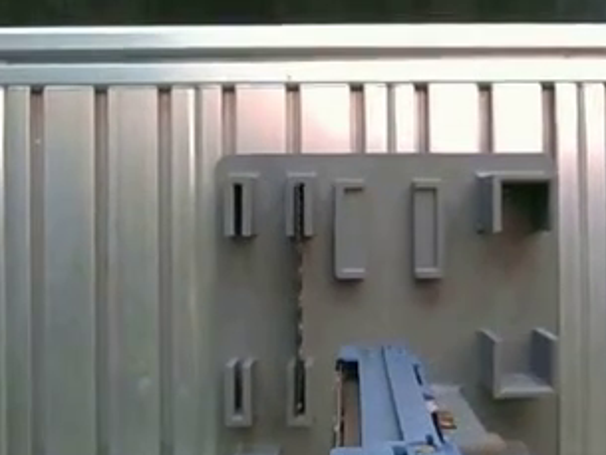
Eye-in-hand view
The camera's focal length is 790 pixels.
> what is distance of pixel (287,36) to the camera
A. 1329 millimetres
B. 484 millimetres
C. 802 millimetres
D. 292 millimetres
B. 484 millimetres
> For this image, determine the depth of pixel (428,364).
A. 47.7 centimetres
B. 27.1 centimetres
A. 47.7 centimetres
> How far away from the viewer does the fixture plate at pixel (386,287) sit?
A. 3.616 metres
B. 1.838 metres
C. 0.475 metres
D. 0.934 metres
C. 0.475 metres
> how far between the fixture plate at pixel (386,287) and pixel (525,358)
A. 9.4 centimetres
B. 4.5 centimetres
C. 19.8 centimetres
A. 9.4 centimetres
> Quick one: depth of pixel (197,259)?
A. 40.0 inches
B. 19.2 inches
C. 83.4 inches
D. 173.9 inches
B. 19.2 inches
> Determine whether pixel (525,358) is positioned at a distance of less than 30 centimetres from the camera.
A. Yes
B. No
B. No
